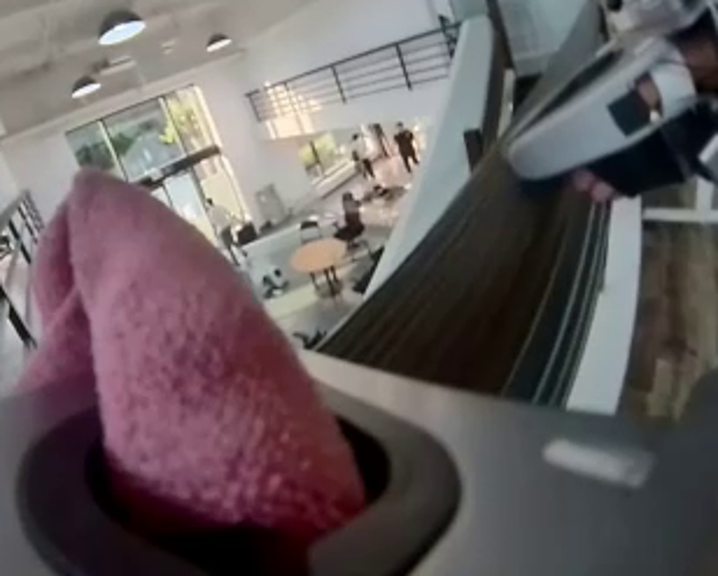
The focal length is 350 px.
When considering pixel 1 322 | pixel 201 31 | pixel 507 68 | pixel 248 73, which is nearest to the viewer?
pixel 1 322

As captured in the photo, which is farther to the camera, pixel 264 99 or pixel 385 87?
pixel 264 99

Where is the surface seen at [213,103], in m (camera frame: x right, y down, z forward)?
(-3.171, -4.202, 6.822)

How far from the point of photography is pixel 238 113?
7.395 metres

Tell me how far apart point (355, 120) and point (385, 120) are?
0.663 meters

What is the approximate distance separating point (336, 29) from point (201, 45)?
3.044 m

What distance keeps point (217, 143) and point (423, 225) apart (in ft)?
20.261

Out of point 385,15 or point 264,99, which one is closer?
point 385,15

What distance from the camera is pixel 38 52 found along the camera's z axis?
10.267 feet

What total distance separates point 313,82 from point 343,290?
4150 millimetres

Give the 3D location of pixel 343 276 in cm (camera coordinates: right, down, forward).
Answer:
(-26.0, -20.1, 653.1)

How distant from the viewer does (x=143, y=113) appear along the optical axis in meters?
5.826

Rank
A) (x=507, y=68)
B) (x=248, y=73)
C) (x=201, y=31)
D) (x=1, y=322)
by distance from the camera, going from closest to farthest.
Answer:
1. (x=1, y=322)
2. (x=507, y=68)
3. (x=201, y=31)
4. (x=248, y=73)

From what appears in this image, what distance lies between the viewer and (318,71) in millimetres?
6059

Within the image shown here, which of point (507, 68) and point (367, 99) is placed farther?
point (367, 99)

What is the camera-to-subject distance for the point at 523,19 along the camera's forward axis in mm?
5053

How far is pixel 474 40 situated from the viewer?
3.742 meters

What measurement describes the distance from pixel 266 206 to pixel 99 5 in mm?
6187

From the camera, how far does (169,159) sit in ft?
21.623

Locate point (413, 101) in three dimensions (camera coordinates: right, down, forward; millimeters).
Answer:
(1104, -3042, 5657)

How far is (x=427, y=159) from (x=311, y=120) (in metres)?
4.813

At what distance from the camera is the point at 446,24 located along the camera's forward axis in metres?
5.018

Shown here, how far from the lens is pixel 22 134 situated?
3.758 meters
